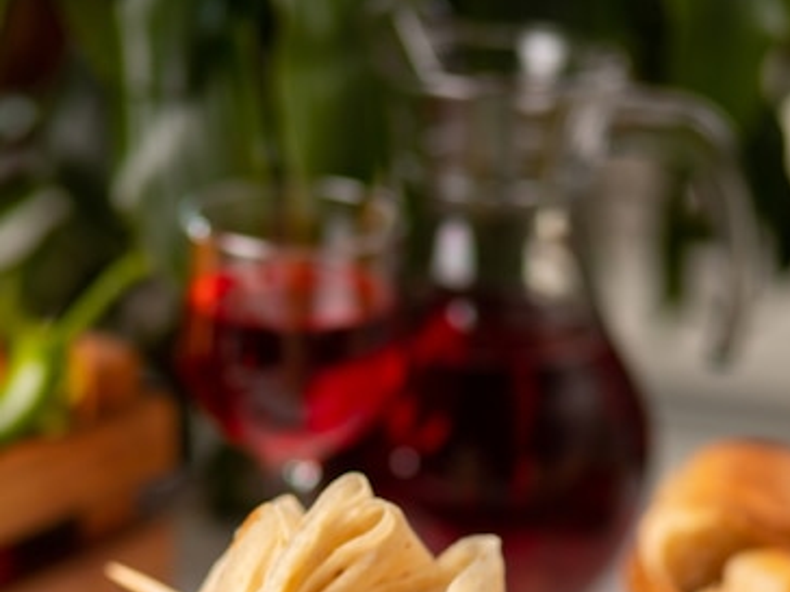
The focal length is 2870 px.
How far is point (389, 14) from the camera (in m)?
1.055
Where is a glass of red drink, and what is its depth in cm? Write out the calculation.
Position in the image: (291, 317)
Opposite edges: (291, 183), (291, 486)
Apparent size = 486 − 183 = 303 px
True size ≈ 10.8 cm
Depth = focal length × true size / apparent size = 2870 × 10.8 / 303 = 102.3 cm
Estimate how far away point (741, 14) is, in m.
1.115
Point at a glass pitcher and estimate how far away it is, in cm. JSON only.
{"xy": [526, 298], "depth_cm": 103.2}
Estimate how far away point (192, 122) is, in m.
1.102
